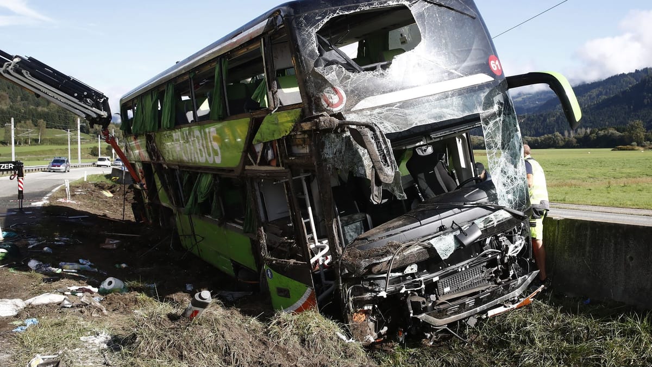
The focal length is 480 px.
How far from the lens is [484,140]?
16.6 feet

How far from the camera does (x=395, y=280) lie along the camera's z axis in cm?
452

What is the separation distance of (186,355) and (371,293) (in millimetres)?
1809

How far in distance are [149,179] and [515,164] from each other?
933 cm

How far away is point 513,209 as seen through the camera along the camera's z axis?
5.12m

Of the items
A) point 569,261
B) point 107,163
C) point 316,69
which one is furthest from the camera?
point 107,163

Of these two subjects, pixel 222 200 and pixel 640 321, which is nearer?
pixel 640 321

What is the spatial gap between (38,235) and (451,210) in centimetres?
977

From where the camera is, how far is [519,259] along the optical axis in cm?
535

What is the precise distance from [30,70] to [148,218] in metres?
4.99

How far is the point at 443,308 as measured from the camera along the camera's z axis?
4594mm

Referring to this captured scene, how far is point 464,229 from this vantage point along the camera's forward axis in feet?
15.3

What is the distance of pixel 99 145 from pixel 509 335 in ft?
263

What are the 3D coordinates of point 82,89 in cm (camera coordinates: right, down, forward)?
(-569, -220, 1115)

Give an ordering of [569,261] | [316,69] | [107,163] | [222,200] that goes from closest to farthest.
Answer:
[316,69] → [569,261] → [222,200] → [107,163]

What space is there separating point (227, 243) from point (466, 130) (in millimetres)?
4240

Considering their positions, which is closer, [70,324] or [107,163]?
[70,324]

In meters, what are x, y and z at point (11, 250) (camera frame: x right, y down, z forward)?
(-5.68, 1.22, 8.60)

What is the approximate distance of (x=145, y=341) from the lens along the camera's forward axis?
456cm

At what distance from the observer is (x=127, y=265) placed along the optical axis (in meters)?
9.34

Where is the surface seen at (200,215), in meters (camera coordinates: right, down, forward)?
(-2.29, 0.58, 8.66)

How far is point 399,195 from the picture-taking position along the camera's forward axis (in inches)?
179

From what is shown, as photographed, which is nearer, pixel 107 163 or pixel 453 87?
pixel 453 87
